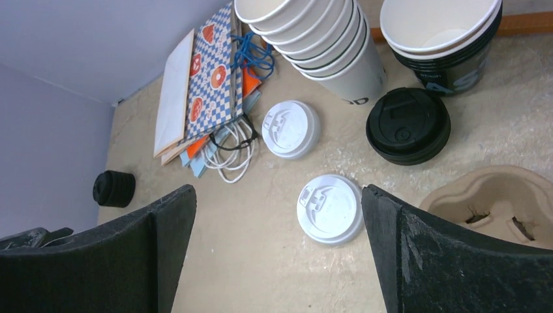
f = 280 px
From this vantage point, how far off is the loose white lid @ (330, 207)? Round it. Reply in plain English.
14 inches from the camera.
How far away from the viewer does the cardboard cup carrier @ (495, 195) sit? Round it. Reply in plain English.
Its depth is about 10 inches.
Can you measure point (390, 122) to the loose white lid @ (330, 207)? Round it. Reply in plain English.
Looks like 5 inches.
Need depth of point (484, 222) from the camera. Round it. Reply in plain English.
About 10 inches from the camera.
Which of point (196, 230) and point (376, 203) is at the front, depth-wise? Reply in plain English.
Point (376, 203) is closest.
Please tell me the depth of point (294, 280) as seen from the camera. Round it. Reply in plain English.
15 inches or so.
